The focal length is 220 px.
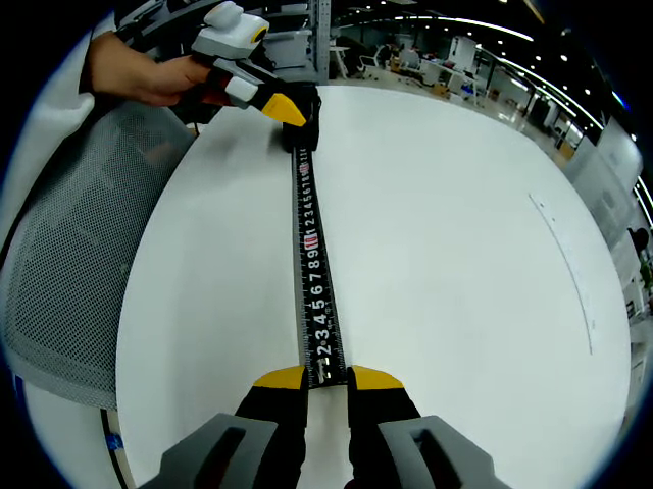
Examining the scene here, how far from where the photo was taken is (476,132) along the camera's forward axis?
1.134 feet

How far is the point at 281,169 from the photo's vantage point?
235 mm

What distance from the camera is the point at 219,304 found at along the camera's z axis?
14.7cm

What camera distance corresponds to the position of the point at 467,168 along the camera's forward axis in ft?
0.827

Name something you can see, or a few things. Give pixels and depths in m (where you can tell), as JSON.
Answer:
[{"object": "grey mesh chair", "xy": [72, 266]}, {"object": "blade", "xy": [310, 276], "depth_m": 0.159}, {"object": "case", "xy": [303, 138], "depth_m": 0.238}]

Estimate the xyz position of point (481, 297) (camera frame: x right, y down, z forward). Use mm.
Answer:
(130, 33, 150)

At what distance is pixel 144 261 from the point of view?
16.4cm

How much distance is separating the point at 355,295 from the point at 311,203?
97 millimetres

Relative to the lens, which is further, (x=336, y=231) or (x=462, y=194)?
(x=462, y=194)

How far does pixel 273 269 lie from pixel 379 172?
16.2 cm

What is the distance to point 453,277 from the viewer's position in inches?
6.28

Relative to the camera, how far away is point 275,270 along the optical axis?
16.3 cm

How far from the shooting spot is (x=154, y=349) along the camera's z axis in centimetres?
12.2

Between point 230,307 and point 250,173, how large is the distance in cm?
16.3

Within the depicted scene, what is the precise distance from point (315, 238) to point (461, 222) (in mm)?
151

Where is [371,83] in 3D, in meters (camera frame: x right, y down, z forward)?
(0.720, -2.970, 2.689)

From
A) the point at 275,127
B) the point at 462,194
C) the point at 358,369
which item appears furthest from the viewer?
the point at 275,127
